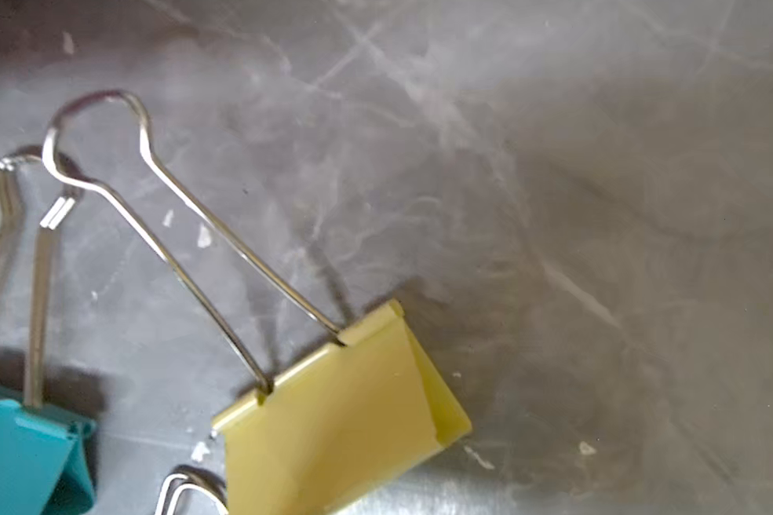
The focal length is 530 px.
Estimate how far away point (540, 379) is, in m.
0.119
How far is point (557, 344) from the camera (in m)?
0.118
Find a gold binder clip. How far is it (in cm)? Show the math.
Pixel: (331, 426)
Opposite edges: (122, 91), (359, 497)
Size in pixels = √((359 - 122)² + (497 - 91)²) = 470 px
Actual size ≈ 10.2 cm
Distance from the camera = focal length × actual size / size in pixels = 530 × 10.2 / 470 = 11.5 cm
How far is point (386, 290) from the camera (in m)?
0.121
